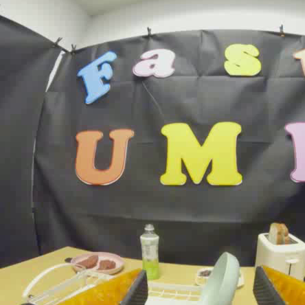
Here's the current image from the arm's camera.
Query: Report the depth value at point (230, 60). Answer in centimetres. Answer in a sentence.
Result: Relative to the camera, point (230, 60) sits at a depth of 106.1 cm.
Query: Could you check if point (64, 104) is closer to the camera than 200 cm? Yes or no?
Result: yes
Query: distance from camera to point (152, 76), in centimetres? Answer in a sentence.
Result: Seen from the camera, point (152, 76) lies at a depth of 114.7 cm.
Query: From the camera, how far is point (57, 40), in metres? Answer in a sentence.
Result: Point (57, 40) has a depth from the camera of 1.245 m.
